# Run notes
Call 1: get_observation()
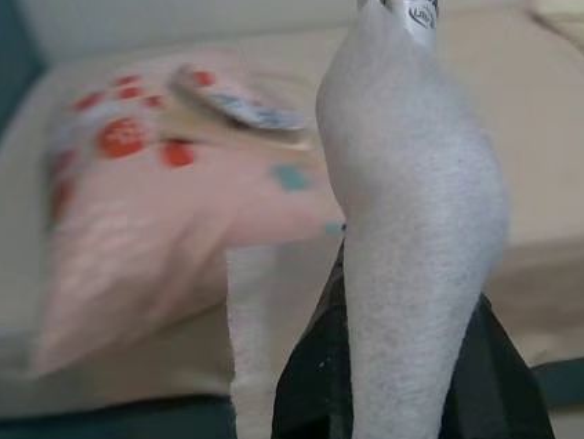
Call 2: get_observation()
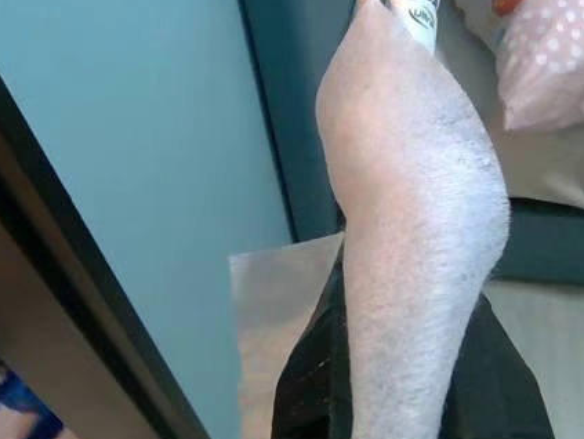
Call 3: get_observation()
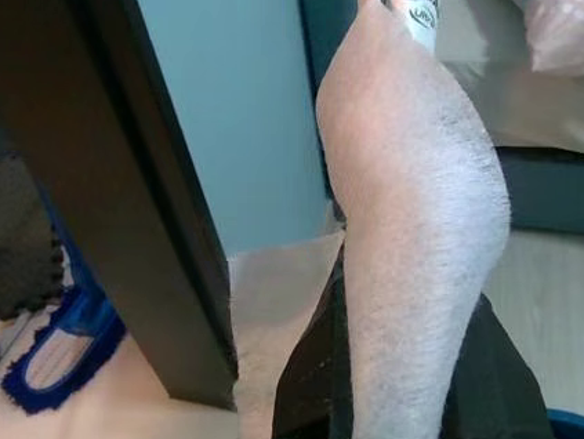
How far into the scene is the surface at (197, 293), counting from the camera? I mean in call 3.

Depth: 27.3 inches.

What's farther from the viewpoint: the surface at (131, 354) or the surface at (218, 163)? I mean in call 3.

It would be the surface at (131, 354).

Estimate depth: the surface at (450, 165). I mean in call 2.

Close to 2.4 inches.

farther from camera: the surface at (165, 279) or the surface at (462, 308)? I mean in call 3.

The surface at (165, 279), I'd say.

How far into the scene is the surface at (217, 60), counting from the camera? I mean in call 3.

Approximately 23.8 inches.

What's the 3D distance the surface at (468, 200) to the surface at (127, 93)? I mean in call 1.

I'd say 34.2 inches.

